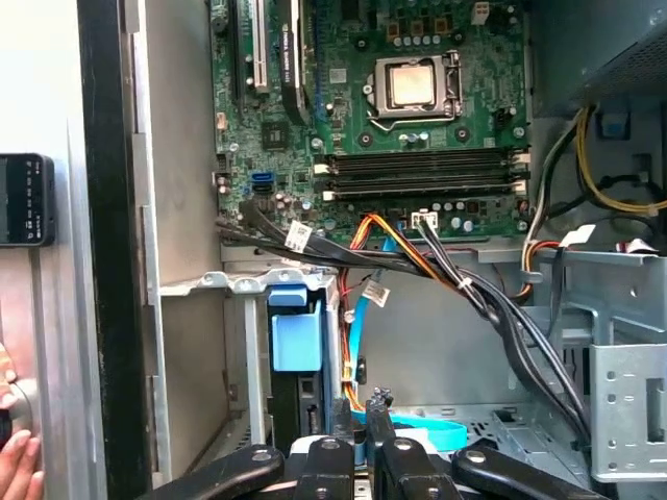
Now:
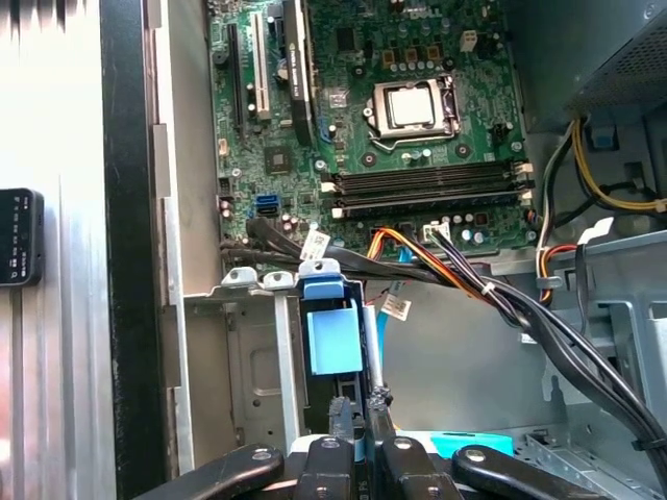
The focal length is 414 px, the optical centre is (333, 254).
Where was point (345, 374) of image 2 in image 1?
[304, 372]
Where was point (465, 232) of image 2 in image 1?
[455, 220]
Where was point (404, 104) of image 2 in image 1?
[406, 82]
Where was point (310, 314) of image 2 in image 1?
[274, 317]
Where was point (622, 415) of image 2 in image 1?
[564, 418]
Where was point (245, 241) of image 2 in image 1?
[240, 217]
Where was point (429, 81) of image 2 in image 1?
[434, 58]
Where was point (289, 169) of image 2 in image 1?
[285, 146]
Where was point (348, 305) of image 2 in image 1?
[312, 309]
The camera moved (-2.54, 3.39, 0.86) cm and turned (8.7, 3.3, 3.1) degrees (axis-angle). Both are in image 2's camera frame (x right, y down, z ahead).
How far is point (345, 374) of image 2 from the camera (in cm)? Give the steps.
Match in image 1: (304, 372)
Lens distortion: small
Corrected for the turn = (304, 372) rotated by (-8.7, -3.3, -3.1) degrees = (286, 447)
Parallax in y = 447 - 374 = 73 px
Pixels from centre = 447 - 254 = 193 px
Depth = (focal length × move down - pixels from centre × move ahead) / parallax = (414 × 3.39 - 193 × 0.86) / 73 = (1403.46 - 165.98) / 73 = 1237.48 / 73 = 17.0 cm
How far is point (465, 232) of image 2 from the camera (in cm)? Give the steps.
Match in image 1: (455, 220)
Lens distortion: small
Corrected for the turn = (455, 220) rotated by (-8.7, -3.3, -3.1) degrees = (429, 277)
Parallax in y = 277 - 232 = 45 px
Pixels from centre = 277 - 254 = 23 px
Depth = (focal length × move down - pixels from centre × move ahead) / parallax = (414 × 3.39 - 23 × 0.86) / 45 = (1403.46 - 19.78) / 45 = 1383.68 / 45 = 30.7 cm
